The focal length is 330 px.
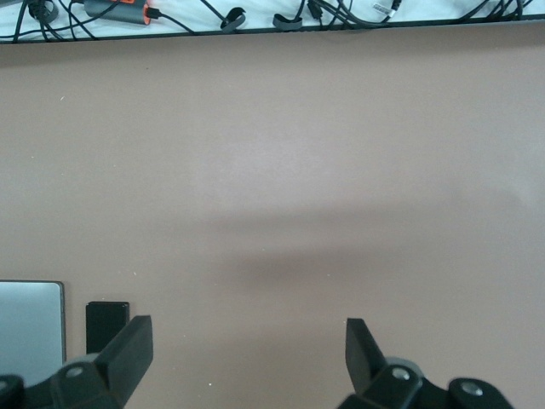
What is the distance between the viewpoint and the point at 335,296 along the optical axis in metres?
0.563

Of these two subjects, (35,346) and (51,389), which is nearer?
(51,389)

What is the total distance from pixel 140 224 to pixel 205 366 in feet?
0.893

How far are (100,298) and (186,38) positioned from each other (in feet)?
1.529

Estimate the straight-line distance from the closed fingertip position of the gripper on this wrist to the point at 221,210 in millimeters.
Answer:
405

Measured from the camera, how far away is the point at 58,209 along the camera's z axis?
0.560 meters

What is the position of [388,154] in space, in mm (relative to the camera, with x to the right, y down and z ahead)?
(191, -86, 550)

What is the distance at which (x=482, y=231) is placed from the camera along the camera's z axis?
21.85 inches

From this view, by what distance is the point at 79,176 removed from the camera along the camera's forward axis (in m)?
0.557

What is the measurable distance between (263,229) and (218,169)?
0.126 meters

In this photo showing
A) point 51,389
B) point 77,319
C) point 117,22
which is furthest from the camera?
point 77,319

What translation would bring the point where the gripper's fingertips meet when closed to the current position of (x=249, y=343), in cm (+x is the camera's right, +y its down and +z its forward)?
(-3.4, 17.9, 40.5)

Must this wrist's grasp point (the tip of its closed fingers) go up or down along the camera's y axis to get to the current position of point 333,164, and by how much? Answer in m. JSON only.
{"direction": "up", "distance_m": 0.128}

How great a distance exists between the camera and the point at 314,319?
1.855 feet

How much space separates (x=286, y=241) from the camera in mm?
559

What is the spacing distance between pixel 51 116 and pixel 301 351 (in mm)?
585

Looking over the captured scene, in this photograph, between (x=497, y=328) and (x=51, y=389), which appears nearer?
(x=51, y=389)

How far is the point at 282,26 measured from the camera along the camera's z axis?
528mm

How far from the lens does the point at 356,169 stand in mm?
552

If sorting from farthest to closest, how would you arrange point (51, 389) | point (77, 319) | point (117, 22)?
point (77, 319) > point (117, 22) > point (51, 389)

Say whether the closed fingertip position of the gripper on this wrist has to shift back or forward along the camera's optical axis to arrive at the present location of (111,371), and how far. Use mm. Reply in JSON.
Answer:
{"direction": "back", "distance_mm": 50}

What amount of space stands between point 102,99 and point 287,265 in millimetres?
418

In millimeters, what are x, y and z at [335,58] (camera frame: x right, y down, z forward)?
(101, -244, 542)

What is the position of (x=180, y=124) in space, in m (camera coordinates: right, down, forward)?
(-0.157, -0.135, 0.550)

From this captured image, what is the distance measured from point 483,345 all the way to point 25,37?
3.054ft

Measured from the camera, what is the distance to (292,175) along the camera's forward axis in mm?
553

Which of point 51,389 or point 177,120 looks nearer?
point 51,389
